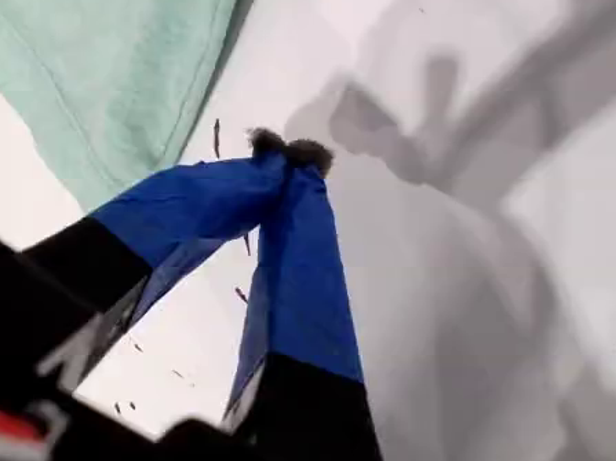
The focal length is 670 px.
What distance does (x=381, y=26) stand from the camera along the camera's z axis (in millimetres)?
151

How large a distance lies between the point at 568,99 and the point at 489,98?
1.5 centimetres

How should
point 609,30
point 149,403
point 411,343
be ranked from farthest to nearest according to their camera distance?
point 149,403 → point 411,343 → point 609,30

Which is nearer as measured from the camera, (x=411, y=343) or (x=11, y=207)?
(x=411, y=343)

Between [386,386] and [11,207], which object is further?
[11,207]

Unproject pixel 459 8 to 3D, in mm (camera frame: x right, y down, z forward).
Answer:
(31, -46, 141)

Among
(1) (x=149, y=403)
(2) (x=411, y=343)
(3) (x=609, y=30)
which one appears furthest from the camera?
(1) (x=149, y=403)

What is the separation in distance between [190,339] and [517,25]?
13.9 centimetres

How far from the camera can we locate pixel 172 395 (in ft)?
0.77

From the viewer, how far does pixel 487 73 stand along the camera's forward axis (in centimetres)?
14.2

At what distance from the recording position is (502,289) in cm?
15.6

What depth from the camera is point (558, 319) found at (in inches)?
5.93

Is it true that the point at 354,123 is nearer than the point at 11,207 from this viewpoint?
Yes

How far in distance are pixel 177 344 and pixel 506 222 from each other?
0.401 feet

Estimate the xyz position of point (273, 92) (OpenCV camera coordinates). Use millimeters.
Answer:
(-9, -36, 173)

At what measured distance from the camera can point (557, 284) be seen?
0.15 m

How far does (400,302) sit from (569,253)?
0.143 ft

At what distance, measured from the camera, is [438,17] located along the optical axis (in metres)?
0.14

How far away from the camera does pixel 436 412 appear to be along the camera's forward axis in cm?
17.7

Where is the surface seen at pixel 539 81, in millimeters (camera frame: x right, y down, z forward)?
(45, -29, 136)

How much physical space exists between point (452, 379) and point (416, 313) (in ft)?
0.06

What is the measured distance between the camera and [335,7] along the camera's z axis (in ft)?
0.51

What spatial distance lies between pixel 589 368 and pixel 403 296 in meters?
0.04
